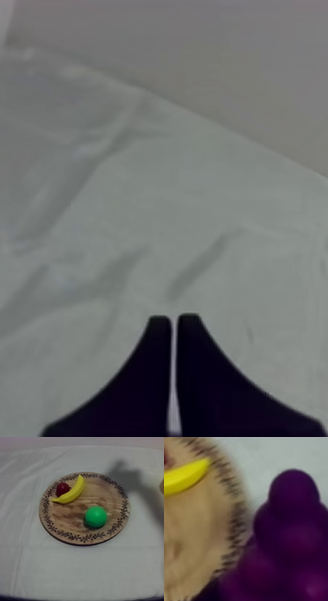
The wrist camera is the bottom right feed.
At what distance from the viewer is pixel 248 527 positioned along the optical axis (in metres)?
0.42

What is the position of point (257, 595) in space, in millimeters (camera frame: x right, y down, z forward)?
(4, 27, 108)

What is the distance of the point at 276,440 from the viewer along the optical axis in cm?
46.1

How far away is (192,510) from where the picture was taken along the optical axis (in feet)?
1.44

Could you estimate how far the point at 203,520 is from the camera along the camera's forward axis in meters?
0.43

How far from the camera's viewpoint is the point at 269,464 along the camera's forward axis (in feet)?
1.49

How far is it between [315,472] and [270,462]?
6.9cm

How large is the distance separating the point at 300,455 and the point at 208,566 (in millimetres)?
210

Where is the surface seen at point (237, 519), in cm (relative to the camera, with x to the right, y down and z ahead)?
(-1.1, 0.1, 42.7)

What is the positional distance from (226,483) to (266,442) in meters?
0.09

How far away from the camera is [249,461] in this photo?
455 millimetres

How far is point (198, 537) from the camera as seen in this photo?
16.90 inches

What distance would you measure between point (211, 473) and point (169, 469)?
0.215ft

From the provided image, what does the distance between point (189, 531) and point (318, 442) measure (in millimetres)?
235

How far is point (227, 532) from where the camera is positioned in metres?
0.42

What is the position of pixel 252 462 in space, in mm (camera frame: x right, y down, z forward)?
(9, -84, 455)

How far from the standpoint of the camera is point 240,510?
1.405 ft

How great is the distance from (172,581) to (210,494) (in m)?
0.13
